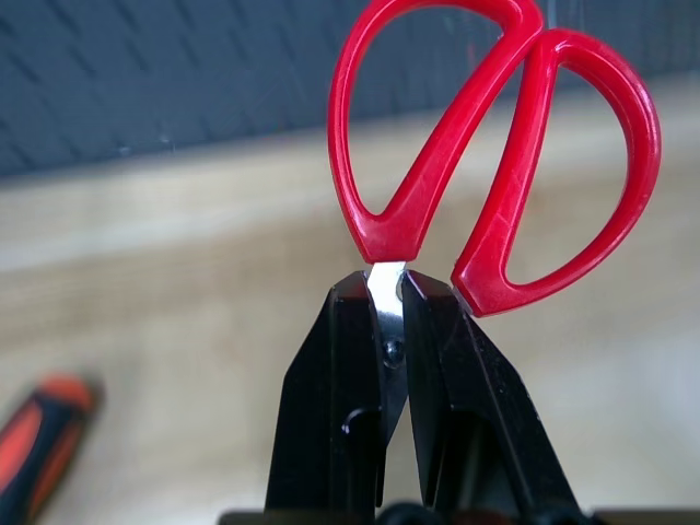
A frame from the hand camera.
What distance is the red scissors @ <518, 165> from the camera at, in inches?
3.5 inches.
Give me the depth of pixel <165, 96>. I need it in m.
0.239 metres.
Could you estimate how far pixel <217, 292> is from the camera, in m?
0.208 metres.
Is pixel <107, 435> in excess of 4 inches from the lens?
Yes.
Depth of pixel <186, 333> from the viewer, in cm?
19.6 centimetres.
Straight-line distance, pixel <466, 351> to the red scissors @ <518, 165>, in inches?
1.7 inches.
